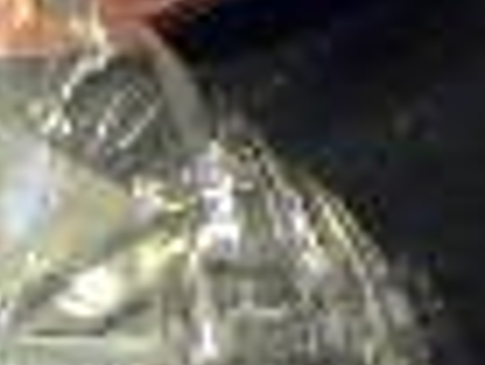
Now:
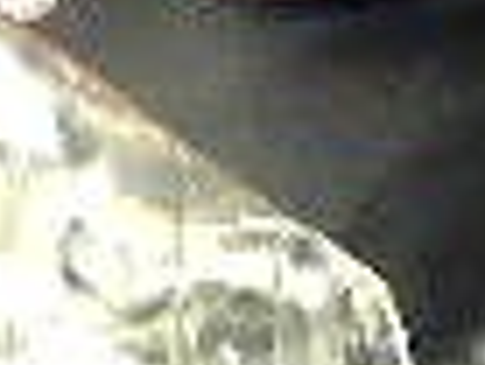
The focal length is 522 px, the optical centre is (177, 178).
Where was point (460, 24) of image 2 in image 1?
[327, 94]
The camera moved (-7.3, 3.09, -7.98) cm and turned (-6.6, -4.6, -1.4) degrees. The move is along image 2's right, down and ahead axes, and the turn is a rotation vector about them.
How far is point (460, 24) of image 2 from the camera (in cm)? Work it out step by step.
Match in image 1: (327, 94)
Lens distortion: too large to triangulate
Depth ≈ 20.7 cm
